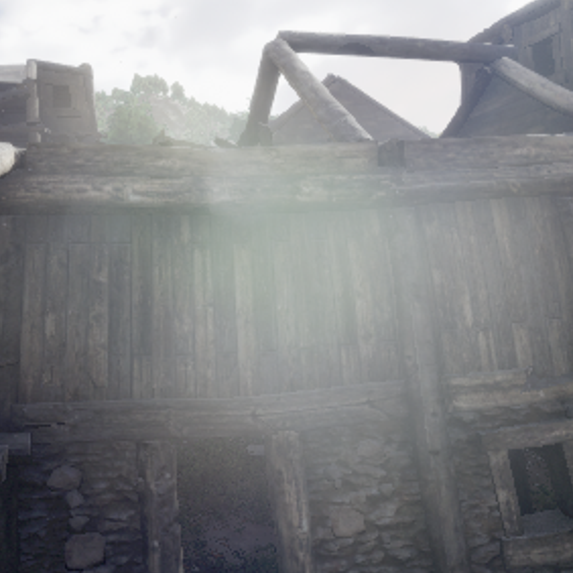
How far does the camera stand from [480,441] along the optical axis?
27.5ft

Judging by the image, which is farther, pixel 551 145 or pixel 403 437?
pixel 551 145

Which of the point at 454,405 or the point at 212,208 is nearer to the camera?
the point at 212,208

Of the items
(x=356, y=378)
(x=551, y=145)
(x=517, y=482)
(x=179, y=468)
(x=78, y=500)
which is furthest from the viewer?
(x=179, y=468)

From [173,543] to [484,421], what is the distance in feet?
12.6

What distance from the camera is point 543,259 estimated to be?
8794 mm

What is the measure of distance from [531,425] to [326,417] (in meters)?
2.53

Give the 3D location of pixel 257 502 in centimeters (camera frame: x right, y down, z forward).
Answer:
(-59, 349, 1194)

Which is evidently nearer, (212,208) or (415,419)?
(212,208)

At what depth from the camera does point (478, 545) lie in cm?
842

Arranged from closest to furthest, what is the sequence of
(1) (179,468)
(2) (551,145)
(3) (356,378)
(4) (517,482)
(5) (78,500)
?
(5) (78,500) < (3) (356,378) < (2) (551,145) < (4) (517,482) < (1) (179,468)

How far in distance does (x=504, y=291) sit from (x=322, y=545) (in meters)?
3.67

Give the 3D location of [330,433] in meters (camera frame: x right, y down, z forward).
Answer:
(0.44, 1.58, 8.00)

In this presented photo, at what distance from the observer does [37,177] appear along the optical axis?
706 centimetres

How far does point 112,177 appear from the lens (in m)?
7.33

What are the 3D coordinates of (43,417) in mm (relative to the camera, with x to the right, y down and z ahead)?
(-2621, 1351, 7116)

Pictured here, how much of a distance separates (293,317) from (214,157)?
2.12 m

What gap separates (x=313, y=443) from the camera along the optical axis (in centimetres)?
796

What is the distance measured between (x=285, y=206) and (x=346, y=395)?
227cm

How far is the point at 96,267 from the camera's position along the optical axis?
7.25 metres

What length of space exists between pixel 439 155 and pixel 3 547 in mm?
6659

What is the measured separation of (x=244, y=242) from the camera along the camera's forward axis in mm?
7813

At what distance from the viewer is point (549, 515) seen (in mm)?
9025
